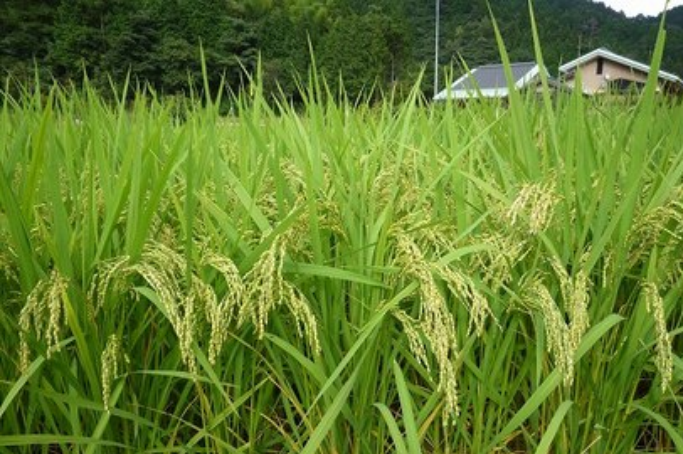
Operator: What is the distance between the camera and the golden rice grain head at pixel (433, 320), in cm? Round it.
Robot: 101 centimeters
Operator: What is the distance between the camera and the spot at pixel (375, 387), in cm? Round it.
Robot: 101 centimeters
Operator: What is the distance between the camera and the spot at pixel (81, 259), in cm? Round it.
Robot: 101 centimeters
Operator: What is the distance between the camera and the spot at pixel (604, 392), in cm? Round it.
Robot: 101 centimeters
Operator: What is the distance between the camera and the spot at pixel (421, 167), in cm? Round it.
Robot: 103 centimeters
